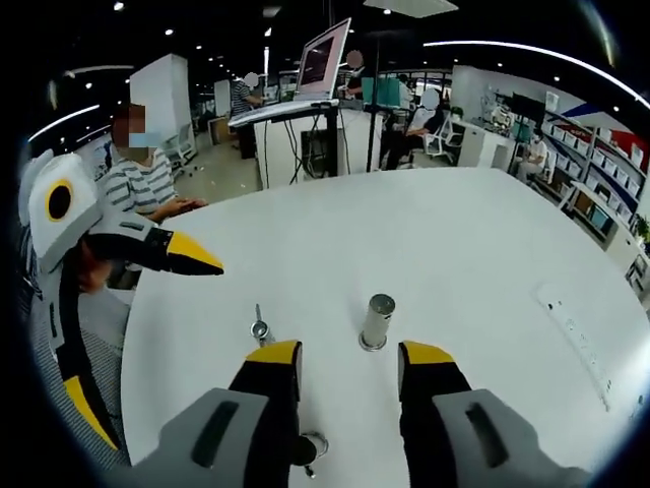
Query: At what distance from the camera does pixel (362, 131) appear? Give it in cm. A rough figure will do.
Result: 170 cm
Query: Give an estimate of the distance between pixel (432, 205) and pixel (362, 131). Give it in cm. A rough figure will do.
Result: 163 cm
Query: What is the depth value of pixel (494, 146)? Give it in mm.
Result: 2321 mm
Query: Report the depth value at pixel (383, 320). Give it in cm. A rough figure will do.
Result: 15 cm
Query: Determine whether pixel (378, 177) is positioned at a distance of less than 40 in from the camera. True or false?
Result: true
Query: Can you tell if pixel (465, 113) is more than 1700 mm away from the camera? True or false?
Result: true
